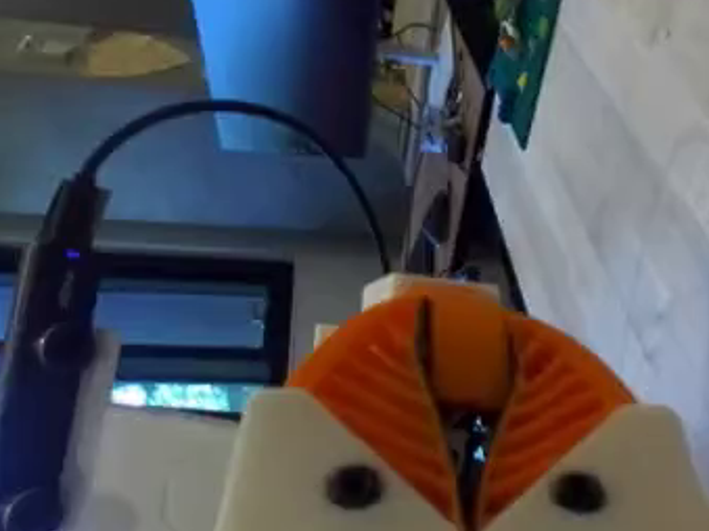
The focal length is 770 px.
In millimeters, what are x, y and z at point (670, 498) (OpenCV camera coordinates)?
(54, 40, 124)

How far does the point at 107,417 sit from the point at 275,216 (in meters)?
3.20

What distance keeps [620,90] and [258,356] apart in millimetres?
2993

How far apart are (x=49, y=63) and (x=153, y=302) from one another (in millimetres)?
1049

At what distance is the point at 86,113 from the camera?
3.04 m

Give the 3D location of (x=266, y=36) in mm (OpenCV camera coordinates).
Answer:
(-168, -451, 1553)

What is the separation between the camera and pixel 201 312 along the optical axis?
3.46 meters

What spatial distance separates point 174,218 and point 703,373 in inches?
129.19

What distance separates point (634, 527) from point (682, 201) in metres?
0.31

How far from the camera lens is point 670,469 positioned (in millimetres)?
130

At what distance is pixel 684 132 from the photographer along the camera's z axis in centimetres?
39.2

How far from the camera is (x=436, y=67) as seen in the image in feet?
5.64

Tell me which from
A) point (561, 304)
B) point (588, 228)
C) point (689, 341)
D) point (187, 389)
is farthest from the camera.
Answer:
point (187, 389)

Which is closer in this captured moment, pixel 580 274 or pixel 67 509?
pixel 67 509

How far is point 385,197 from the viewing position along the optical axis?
3266 millimetres

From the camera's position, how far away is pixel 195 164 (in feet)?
10.61

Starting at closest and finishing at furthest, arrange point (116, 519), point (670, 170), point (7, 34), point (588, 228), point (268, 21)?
point (116, 519) → point (670, 170) → point (588, 228) → point (268, 21) → point (7, 34)

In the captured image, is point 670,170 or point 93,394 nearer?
point 93,394

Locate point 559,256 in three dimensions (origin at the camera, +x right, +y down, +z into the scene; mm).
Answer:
(161, -8, 588)

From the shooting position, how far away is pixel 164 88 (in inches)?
117.25

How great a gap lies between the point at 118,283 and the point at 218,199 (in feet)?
1.88

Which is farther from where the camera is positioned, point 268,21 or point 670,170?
point 268,21

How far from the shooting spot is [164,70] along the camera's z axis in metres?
3.01
